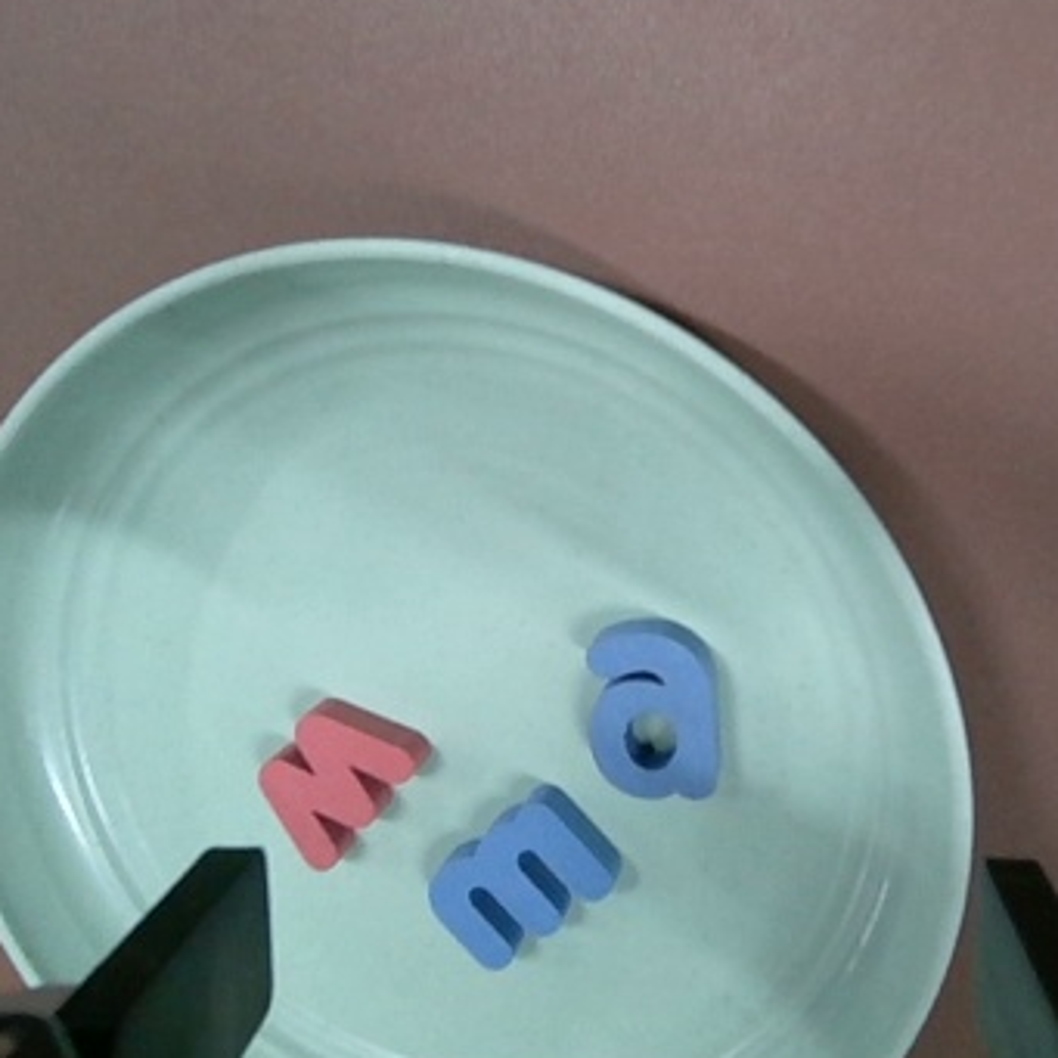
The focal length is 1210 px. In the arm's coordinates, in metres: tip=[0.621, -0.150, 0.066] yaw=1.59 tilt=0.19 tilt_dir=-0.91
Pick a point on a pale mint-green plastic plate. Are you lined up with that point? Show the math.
Pale mint-green plastic plate: at (376, 473)
Going straight down, the gripper lands at: (696, 733)
Gap right in the picture ≈ -0.062 m
Gap up in the picture ≈ 0.046 m
Picture right, in the arm's axes = (cos(yaw), sin(yaw)) = (cos(1.59), sin(1.59)) = (-0.019, 1.000)
Picture up, in the arm's axes = (-sin(yaw), cos(yaw)) = (-1.000, -0.019)
Move = gap right × picture right + gap up × picture up = -0.062 × (-0.019, 1.000) + 0.046 × (-1.000, -0.019) = (-0.045, -0.063) m
New position = tip + move = (0.621, -0.150) + (-0.045, -0.063) = (0.576, -0.213) m
Distance to move = √((-0.045)² + (-0.063)²) = 0.077 m
Lined up (within 0.02 m)? 0.077 ≥ 0.02, so no
